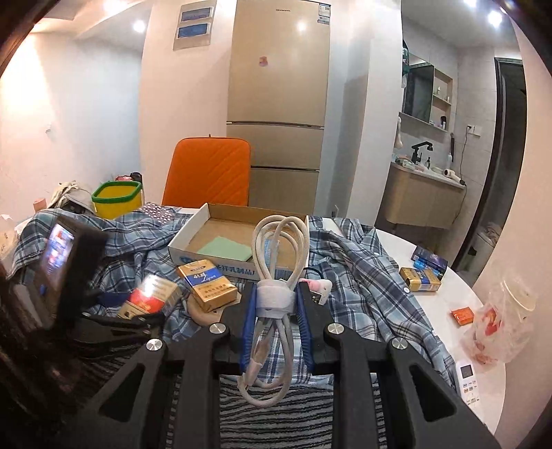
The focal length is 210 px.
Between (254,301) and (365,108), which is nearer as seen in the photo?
(254,301)

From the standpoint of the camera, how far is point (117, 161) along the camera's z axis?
2.452 metres

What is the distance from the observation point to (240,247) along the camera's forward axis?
0.400 meters

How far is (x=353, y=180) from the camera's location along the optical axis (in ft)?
4.037

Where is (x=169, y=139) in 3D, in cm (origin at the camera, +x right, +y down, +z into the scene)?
(-87.2, -76.5, 146.3)

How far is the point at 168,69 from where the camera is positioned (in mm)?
1153

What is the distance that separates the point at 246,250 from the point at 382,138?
45.58 inches

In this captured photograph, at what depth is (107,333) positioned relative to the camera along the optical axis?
0.117 m

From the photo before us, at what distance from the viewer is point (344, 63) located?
1186mm

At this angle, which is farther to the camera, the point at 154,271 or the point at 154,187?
the point at 154,187

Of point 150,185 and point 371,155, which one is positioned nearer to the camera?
point 371,155

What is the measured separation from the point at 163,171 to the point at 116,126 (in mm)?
1864

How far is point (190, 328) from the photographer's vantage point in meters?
0.246

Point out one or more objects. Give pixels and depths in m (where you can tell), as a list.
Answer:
- coiled white cable (279, 249)
- refrigerator (279, 104): 0.944 m
- white strap (274, 299): 0.106 m
- worktop (459, 287)

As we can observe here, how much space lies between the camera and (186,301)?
0.285 m

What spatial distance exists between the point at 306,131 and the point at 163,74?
130.7 centimetres

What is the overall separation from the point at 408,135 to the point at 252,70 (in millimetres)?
1385

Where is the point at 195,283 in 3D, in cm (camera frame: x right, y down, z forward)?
(-11.0, 6.8, 26.9)
